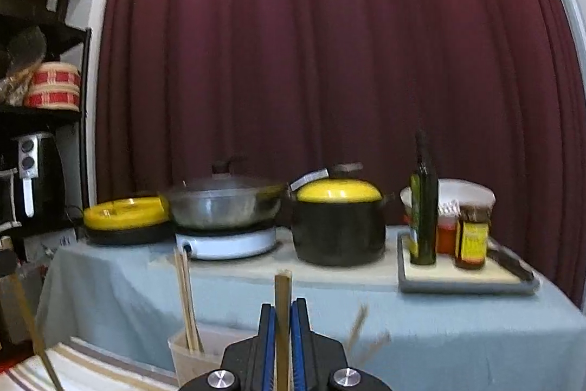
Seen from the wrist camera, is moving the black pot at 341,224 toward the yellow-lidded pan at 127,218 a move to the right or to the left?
Left

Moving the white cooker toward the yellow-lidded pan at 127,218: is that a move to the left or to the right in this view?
Left

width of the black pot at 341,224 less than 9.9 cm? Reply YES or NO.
NO

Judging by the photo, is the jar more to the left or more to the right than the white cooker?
Right

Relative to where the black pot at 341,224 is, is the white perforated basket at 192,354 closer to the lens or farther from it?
Closer

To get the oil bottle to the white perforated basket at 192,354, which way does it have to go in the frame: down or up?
Down

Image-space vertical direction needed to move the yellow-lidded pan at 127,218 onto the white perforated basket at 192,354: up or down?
Down

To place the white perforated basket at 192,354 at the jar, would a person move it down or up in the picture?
Up

